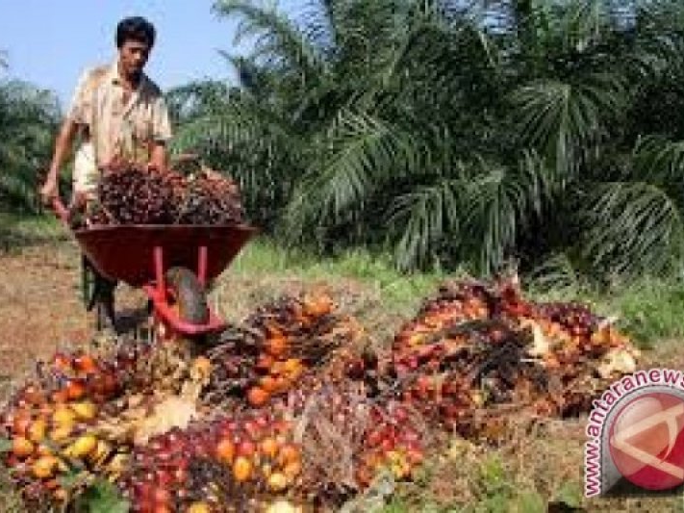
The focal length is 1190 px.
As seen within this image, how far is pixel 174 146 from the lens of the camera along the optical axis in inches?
427

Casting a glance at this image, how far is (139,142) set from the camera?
5900 mm

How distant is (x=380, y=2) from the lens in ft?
34.8

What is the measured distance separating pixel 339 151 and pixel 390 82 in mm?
752

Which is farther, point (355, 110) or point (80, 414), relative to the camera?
point (355, 110)

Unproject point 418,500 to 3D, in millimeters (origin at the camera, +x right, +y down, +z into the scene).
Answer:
(225, 724, 3516)

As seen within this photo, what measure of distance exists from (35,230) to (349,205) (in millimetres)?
8917

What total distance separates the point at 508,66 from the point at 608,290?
2.16 m

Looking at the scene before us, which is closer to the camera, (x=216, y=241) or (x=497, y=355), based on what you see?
(x=497, y=355)

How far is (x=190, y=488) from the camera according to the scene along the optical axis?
125 inches

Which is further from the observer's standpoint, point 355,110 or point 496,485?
point 355,110

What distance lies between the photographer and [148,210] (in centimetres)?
476

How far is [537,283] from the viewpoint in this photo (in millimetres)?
8126

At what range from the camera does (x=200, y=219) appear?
16.0 feet

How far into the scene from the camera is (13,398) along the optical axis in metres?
3.81

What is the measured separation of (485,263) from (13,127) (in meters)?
12.1

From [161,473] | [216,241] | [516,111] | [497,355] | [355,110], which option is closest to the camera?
[161,473]

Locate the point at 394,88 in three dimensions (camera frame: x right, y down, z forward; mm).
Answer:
(430, -1368, 9646)

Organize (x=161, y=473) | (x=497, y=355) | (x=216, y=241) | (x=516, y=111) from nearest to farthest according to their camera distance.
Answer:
(x=161, y=473), (x=497, y=355), (x=216, y=241), (x=516, y=111)

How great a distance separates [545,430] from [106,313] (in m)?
2.85

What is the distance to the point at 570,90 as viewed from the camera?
8.11 m

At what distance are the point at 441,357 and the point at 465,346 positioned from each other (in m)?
0.09

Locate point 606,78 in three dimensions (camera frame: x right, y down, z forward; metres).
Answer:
(1.85, -1.24, 8.29)
